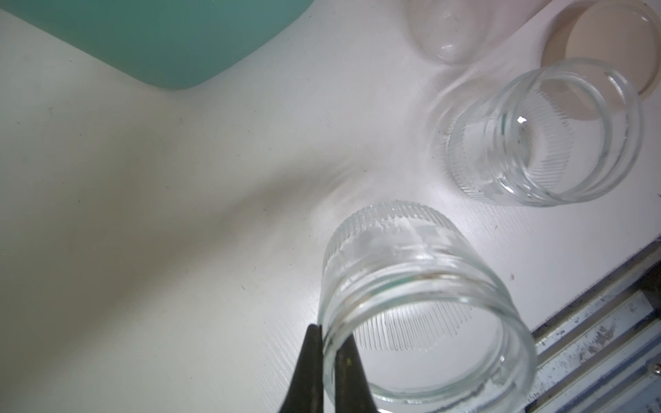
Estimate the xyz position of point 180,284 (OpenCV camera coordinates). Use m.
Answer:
(-0.128, 0.063, 0.197)

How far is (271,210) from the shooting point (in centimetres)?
19.4

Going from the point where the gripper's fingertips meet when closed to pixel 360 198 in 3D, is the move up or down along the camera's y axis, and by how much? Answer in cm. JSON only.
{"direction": "up", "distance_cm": 5.6}

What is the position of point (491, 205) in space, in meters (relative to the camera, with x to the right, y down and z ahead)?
(0.138, 0.000, 0.196)

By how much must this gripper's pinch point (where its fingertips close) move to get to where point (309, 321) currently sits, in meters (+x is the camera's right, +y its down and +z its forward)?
(-0.018, 0.044, 0.105)

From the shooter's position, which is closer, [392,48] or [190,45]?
[190,45]

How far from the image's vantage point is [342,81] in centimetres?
18.9

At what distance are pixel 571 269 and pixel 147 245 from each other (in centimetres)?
36.7

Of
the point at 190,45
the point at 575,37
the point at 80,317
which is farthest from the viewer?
the point at 80,317

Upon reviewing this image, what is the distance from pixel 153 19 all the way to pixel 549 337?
0.357m

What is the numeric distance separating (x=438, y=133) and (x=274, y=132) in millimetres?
137

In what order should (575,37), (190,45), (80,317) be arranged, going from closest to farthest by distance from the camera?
(190,45) → (575,37) → (80,317)

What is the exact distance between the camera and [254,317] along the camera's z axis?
200 millimetres

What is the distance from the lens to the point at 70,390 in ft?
0.660

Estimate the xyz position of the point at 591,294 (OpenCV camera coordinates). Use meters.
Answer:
(0.232, 0.074, 0.203)

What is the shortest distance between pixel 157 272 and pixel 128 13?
17.2 centimetres

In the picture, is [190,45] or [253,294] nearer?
[190,45]

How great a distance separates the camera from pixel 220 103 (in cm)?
18.9

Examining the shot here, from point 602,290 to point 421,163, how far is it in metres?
0.193

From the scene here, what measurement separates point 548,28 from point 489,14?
0.051 meters

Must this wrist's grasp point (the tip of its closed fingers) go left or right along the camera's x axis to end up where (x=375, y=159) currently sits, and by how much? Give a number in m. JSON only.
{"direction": "right", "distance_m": 0.038}

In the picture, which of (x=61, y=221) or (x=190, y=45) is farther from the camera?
(x=61, y=221)

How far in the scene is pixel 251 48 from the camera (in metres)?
0.180

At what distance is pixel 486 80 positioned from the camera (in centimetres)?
19.0

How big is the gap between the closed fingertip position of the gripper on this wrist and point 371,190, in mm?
122

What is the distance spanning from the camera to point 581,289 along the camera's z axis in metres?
0.203

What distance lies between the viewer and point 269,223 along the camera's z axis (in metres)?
0.195
